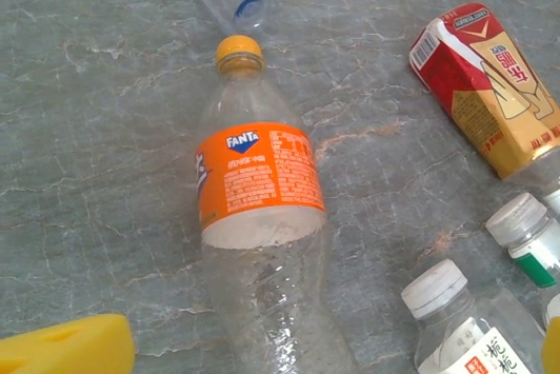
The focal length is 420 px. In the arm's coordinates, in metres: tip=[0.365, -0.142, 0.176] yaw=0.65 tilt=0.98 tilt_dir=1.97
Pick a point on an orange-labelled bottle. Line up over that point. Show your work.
Orange-labelled bottle: at (258, 192)
Going straight down, the gripper lands at: (255, 367)
Error right in the picture ~ -0.008 m
Error up in the picture ~ 0.078 m
Picture right, in the arm's axes = (cos(yaw), sin(yaw)) = (cos(0.65), sin(0.65)) = (0.796, 0.605)
Picture up, in the arm's axes = (-sin(yaw), cos(yaw)) = (-0.605, 0.796)
Move = error right * picture right + error up * picture up = -0.008 * (0.796, 0.605) + 0.078 * (-0.605, 0.796) = (-0.054, 0.057) m
Goal = tip + move = (0.365, -0.142) + (-0.054, 0.057) = (0.311, -0.085) m
Length of the move = sqrt((-0.054)**2 + 0.057**2) = 0.079 m
Lined up before the move (within 0.02 m)? 0.079 >= 0.02, so no
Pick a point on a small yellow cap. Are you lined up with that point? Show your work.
Small yellow cap: at (239, 50)
Going straight down, the gripper lands at: (255, 367)
Error right in the picture ~ -0.025 m
Error up in the picture ~ 0.186 m
Picture right, in the arm's axes = (cos(yaw), sin(yaw)) = (cos(0.65), sin(0.65)) = (0.796, 0.605)
Picture up, in the arm's axes = (-sin(yaw), cos(yaw)) = (-0.605, 0.796)
Move = error right * picture right + error up * picture up = -0.025 * (0.796, 0.605) + 0.186 * (-0.605, 0.796) = (-0.132, 0.133) m
Goal = tip + move = (0.365, -0.142) + (-0.132, 0.133) = (0.233, -0.009) m
Length of the move = sqrt((-0.132)**2 + 0.133**2) = 0.187 m
Lined up (within 0.02 m)? 0.187 >= 0.02, so no
